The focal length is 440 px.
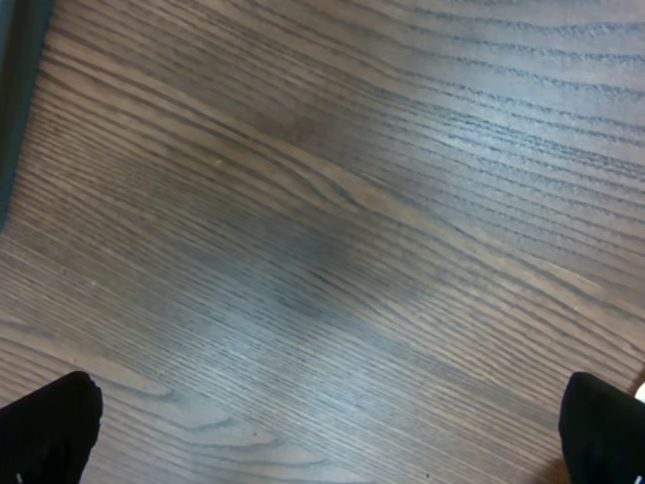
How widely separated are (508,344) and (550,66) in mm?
138

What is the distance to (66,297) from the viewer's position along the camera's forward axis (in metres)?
0.253

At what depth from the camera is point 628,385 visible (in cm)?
22.9

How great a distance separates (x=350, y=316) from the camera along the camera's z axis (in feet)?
0.774

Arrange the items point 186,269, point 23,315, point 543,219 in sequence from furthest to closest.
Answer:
1. point 23,315
2. point 186,269
3. point 543,219

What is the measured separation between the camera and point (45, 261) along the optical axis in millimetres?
248

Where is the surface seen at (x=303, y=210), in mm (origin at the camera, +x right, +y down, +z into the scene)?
(-10, -16, 223)

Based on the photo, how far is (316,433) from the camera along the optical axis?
0.851ft

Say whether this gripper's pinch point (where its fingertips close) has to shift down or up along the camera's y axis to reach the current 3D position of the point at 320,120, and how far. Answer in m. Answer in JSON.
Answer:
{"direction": "up", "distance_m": 0.092}

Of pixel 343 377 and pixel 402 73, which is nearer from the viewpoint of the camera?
pixel 402 73

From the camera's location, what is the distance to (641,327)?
220 mm

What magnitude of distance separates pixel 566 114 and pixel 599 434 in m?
0.167

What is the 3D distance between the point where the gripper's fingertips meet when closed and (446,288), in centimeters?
14.6

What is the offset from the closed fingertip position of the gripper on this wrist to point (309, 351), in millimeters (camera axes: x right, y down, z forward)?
(-6, 27, 149)

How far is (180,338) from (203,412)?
5.0 centimetres

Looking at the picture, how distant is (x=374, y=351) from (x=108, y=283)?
0.508 ft

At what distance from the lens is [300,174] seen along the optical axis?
21.8 centimetres

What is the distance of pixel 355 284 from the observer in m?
0.230

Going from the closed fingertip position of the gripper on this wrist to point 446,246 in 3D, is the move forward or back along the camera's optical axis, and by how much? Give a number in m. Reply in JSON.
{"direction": "forward", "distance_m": 0.124}

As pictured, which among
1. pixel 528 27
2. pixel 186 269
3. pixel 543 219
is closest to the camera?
pixel 528 27

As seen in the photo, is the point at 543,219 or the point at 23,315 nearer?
the point at 543,219

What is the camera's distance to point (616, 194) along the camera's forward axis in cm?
20.4

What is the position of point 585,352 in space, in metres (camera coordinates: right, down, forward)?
(0.138, 0.058, 0.227)

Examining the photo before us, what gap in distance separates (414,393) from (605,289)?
0.368 ft

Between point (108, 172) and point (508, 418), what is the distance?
256 mm

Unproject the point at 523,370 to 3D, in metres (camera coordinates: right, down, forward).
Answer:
(0.108, 0.069, 0.233)

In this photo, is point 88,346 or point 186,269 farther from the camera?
point 88,346
